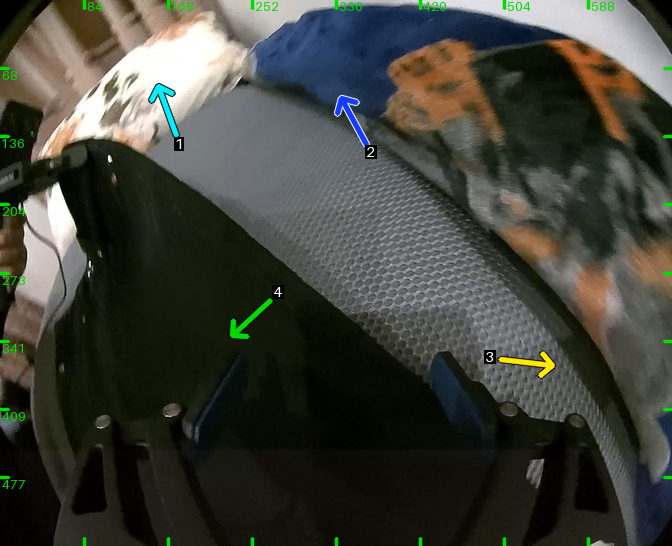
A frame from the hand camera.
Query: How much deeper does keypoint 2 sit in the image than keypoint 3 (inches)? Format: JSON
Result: {"result_in": 2.9}
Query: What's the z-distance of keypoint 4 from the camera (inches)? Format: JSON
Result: {"result_in": 6.1}
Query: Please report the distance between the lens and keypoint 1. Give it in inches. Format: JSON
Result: {"result_in": 13.3}
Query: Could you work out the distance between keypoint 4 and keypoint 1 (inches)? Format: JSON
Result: {"result_in": 20.5}
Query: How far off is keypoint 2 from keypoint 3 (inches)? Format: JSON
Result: {"result_in": 9.3}
